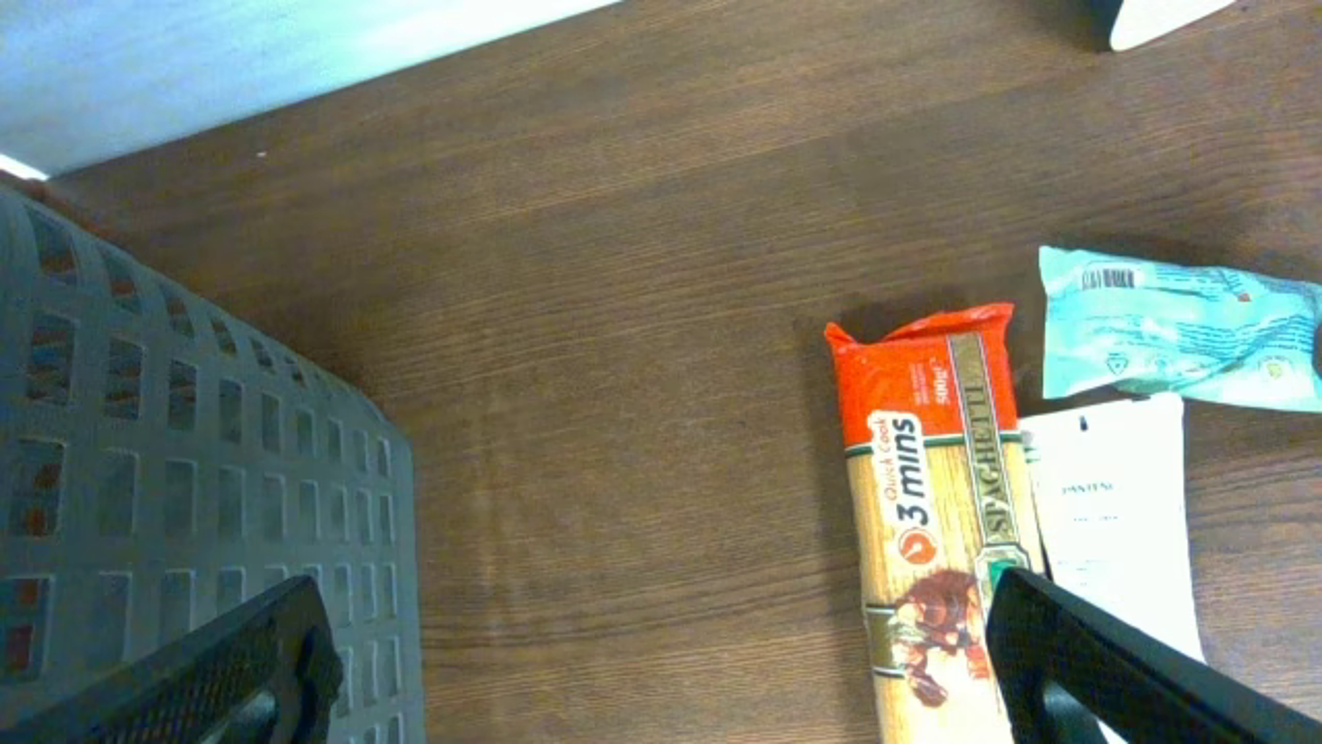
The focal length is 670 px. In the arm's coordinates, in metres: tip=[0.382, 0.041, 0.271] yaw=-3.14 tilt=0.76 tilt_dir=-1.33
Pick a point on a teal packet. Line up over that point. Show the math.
Teal packet: at (1201, 331)
Where the gripper would land: (774, 579)
Gap right in the image ≈ 0.207 m
Gap up in the image ≈ 0.115 m
Image right, in the arm's axes = (cos(yaw), sin(yaw)) = (cos(-3.14), sin(-3.14)) = (-1.000, -0.002)
Image up, in the arm's axes = (-sin(yaw), cos(yaw)) = (0.002, -1.000)
Move = gap right × image right + gap up × image up = 0.207 × (-1.000, -0.002) + 0.115 × (0.002, -1.000) = (-0.207, -0.115) m
Goal = tip + move = (0.382, 0.041) + (-0.207, -0.115) = (0.175, -0.074) m
Distance to move = √((-0.207)² + (-0.115)²) = 0.237 m
Lined up already (within 0.02 m)? 0.237 ≥ 0.02, so no
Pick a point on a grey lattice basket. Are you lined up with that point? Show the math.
Grey lattice basket: at (209, 468)
Where the gripper would land: (774, 579)
Gap right in the image ≈ -0.182 m
Gap up in the image ≈ 0.037 m
Image right, in the arm's axes = (cos(yaw), sin(yaw)) = (cos(-3.14), sin(-3.14)) = (-1.000, -0.002)
Image up, in the arm's axes = (-sin(yaw), cos(yaw)) = (0.002, -1.000)
Move = gap right × image right + gap up × image up = -0.182 × (-1.000, -0.002) + 0.037 × (0.002, -1.000) = (0.182, -0.037) m
Goal = tip + move = (0.382, 0.041) + (0.182, -0.037) = (0.564, 0.004) m
Distance to move = √(0.182² + (-0.037)²) = 0.186 m
Lined up (within 0.02 m)? 0.186 ≥ 0.02, so no
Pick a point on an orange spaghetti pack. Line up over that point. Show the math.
Orange spaghetti pack: at (934, 447)
Where the gripper would land: (774, 579)
Gap right in the image ≈ 0.081 m
Gap up in the image ≈ 0.062 m
Image right, in the arm's axes = (cos(yaw), sin(yaw)) = (cos(-3.14), sin(-3.14)) = (-1.000, -0.002)
Image up, in the arm's axes = (-sin(yaw), cos(yaw)) = (0.002, -1.000)
Move = gap right × image right + gap up × image up = 0.081 × (-1.000, -0.002) + 0.062 × (0.002, -1.000) = (-0.081, -0.062) m
Goal = tip + move = (0.382, 0.041) + (-0.081, -0.062) = (0.301, -0.021) m
Distance to move = √((-0.081)² + (-0.062)²) = 0.102 m
Lined up already (within 0.02 m)? 0.102 ≥ 0.02, so no
